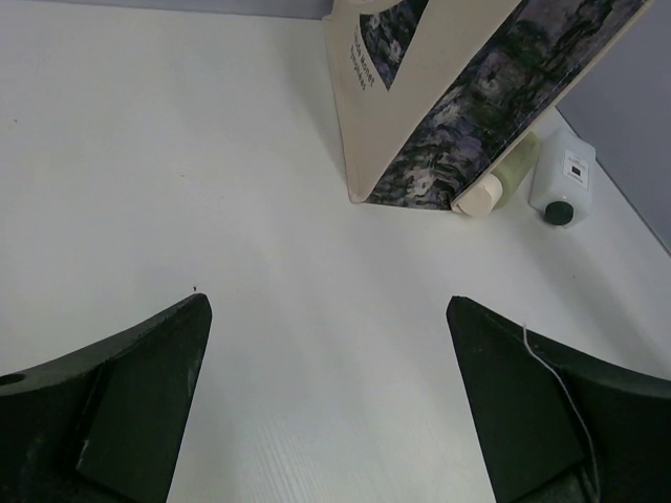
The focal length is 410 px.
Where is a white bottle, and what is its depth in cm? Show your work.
Pixel: (564, 168)
Edge pixels: (536, 172), (592, 183)
Size in the image = √((592 − 536)² + (183 − 172)²) = 57 px
True size ≈ 7.9 cm
Depth = focal length × true size ÷ size in the image = 410 × 7.9 ÷ 57 = 56.8 cm
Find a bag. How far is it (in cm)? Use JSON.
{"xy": [444, 83], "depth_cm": 34.8}
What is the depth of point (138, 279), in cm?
35.7
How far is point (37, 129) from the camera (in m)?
0.393
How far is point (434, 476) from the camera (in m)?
0.362
